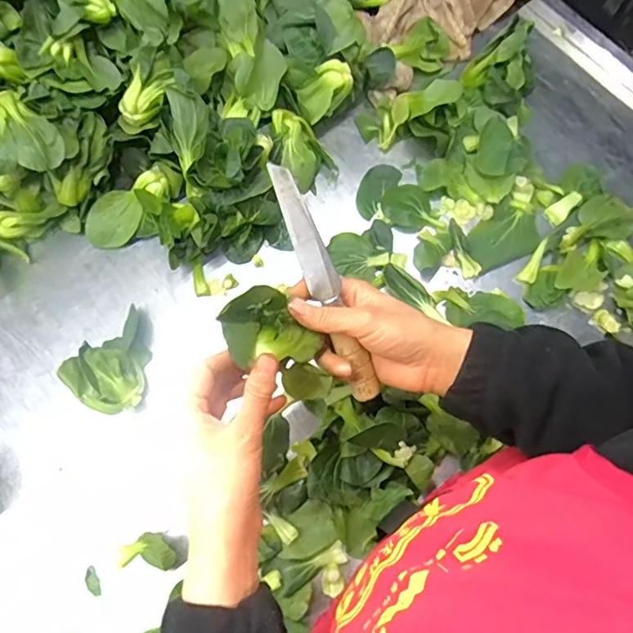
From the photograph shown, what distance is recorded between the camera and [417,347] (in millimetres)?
395

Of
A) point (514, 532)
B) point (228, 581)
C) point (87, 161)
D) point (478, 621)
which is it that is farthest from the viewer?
point (87, 161)

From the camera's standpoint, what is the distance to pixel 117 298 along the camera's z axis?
604mm

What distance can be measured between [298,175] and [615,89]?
16.58 inches

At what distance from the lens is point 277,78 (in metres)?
0.612

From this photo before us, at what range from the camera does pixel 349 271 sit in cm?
58.5

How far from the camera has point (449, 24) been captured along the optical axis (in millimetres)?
660

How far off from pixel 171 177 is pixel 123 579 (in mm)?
429

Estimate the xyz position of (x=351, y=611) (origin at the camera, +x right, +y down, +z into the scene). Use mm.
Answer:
(21, 176, 313)

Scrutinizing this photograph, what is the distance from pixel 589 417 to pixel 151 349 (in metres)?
0.437

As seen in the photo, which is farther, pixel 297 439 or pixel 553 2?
pixel 553 2

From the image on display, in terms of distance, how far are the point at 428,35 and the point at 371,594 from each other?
0.621m

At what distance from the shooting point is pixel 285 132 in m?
0.606

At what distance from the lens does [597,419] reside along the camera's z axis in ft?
1.174

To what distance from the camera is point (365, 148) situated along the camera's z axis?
0.648 metres

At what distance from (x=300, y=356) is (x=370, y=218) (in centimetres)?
26.4

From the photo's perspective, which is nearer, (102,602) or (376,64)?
(102,602)

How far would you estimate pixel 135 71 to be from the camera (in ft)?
1.825

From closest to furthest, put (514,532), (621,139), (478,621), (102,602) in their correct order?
1. (478,621)
2. (514,532)
3. (102,602)
4. (621,139)

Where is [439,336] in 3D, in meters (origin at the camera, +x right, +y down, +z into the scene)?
(0.093, 0.015, 0.398)

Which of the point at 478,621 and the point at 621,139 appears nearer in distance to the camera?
the point at 478,621

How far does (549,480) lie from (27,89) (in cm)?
57.8

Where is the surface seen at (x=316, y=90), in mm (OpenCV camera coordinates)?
(0, -262, 609)
